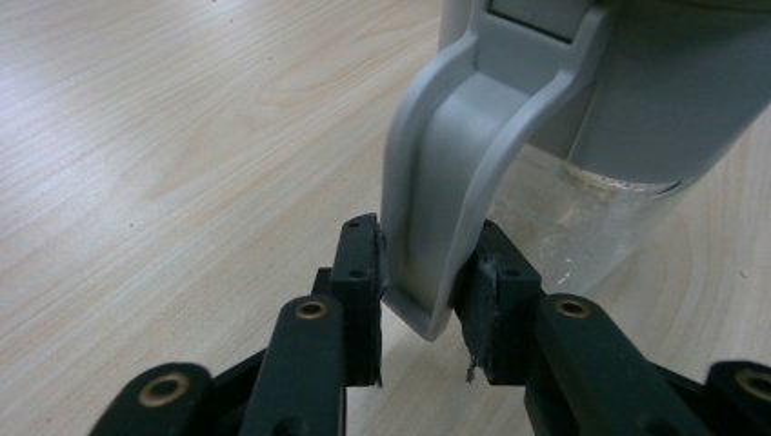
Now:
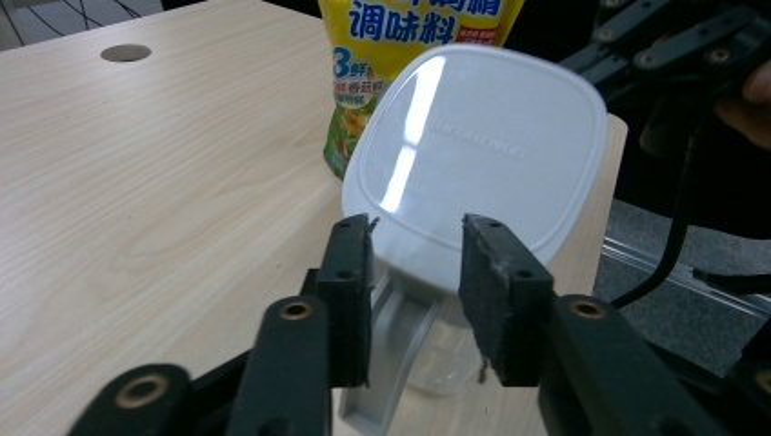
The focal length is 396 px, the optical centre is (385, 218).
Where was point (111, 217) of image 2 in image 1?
[252, 57]
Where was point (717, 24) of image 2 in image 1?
out of view
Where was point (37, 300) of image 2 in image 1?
[191, 127]
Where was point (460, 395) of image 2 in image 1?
[704, 251]
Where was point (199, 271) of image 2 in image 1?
[350, 107]
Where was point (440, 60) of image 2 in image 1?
out of view
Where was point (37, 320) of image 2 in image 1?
[193, 144]
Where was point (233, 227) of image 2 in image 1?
[382, 68]
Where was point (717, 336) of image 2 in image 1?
out of view
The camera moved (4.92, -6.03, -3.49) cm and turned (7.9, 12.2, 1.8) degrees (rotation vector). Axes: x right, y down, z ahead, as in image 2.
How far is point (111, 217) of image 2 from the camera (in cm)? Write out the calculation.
Match in image 1: (252, 57)
Lens distortion: small
With the camera's turn undone = (252, 57) rotated by (-7.9, -12.2, -1.8) degrees = (154, 111)
Disparity in y = 111 − 217 = -106 px
Pixels from centre = 111 − 218 = -107 px
Depth = (focal length × move down − pixels from centre × move ahead) / disparity = (396 × (-6.03) − (-107) × (-3.49)) / (-106) = (-2387.88 − 373.43) / (-106) = -2761.31 / (-106) = 26.1 cm
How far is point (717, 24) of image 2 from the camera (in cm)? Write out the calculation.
Match in image 1: out of view, so can't triangulate
Depth ≈ 15.7 cm
